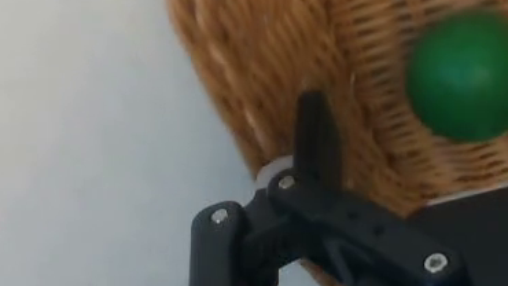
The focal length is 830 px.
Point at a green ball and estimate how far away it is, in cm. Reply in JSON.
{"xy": [472, 73], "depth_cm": 25.8}
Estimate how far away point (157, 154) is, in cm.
35.6
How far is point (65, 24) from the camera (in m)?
0.315
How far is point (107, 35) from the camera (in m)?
0.317
